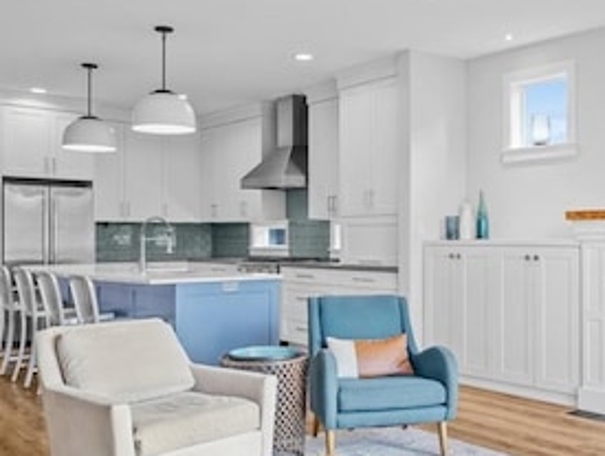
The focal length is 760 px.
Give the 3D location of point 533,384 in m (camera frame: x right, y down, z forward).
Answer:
(1.67, 1.13, 5.29)

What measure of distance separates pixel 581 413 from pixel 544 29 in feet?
9.07

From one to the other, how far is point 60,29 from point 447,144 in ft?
10.2

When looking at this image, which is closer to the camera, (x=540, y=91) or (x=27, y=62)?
(x=540, y=91)

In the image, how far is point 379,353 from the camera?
4.22 m

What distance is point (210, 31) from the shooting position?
19.5 ft

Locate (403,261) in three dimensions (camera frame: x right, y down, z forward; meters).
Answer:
(0.85, 0.27, 6.25)

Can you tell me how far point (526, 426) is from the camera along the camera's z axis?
4.54 meters

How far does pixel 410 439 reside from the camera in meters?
4.37

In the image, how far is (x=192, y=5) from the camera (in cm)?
527

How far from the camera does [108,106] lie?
911 cm

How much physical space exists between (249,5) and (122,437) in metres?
3.16

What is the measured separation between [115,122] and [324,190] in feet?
9.84

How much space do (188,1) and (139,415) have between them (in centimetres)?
292

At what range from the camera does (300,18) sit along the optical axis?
18.0ft

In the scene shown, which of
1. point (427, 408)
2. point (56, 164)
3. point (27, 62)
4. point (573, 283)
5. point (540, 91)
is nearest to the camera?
point (427, 408)

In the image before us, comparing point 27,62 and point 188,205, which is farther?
point 188,205

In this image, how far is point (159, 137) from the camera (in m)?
9.51

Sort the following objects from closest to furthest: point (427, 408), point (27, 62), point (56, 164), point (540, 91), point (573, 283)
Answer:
1. point (427, 408)
2. point (573, 283)
3. point (540, 91)
4. point (27, 62)
5. point (56, 164)

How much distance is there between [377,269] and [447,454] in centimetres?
271

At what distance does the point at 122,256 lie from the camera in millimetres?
9570

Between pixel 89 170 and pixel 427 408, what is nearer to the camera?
pixel 427 408

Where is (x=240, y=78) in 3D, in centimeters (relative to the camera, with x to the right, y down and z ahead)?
(-56, -144, 756)
